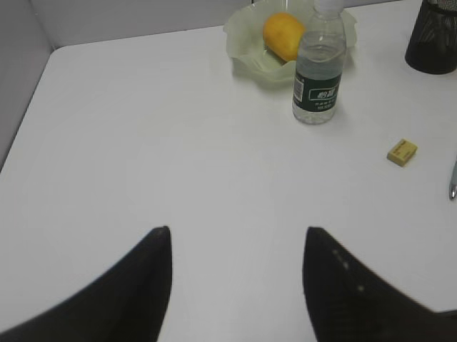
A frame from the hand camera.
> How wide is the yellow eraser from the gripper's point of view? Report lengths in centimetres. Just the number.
2.2
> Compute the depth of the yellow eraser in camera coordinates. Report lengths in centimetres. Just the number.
42.8
